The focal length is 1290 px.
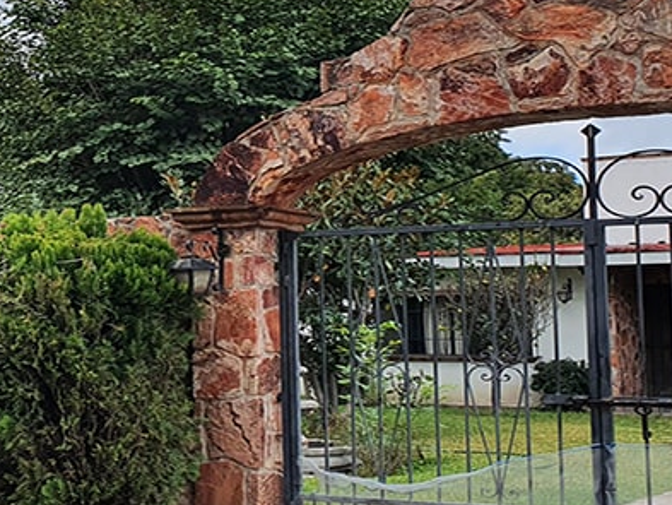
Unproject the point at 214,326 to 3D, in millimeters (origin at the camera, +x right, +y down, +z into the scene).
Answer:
(-688, 414, 7279)

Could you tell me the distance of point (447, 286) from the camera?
14073 mm

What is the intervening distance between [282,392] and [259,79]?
10831 millimetres

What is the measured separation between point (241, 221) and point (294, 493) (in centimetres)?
157

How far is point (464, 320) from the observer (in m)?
6.56

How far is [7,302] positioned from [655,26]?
11.1 ft

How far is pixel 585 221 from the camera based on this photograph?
6.69 metres

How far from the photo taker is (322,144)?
23.0ft

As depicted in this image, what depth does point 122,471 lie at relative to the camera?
21.1ft

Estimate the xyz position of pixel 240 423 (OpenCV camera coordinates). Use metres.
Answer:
(-0.54, 0.95, 7.19)

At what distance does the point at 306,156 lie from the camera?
7.05 metres

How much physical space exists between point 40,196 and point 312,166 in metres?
11.3

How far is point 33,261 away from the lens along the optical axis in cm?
636

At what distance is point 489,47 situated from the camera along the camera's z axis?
6735mm

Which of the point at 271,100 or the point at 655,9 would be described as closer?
the point at 655,9

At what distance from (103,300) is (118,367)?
0.35 m

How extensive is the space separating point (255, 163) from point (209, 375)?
48.0 inches

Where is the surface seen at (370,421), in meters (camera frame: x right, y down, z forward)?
(0.31, 1.67, 13.07)

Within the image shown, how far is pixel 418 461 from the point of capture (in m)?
11.6
